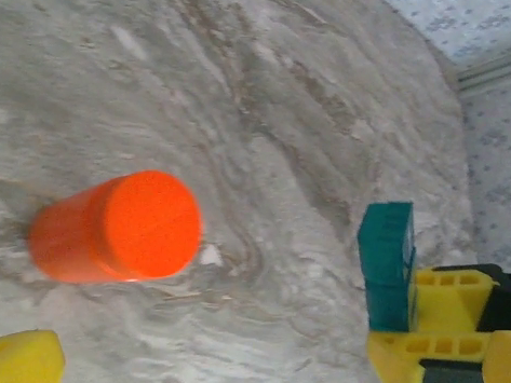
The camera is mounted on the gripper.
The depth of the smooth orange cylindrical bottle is 7.3 inches.
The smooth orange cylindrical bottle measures 1.8 inches across.
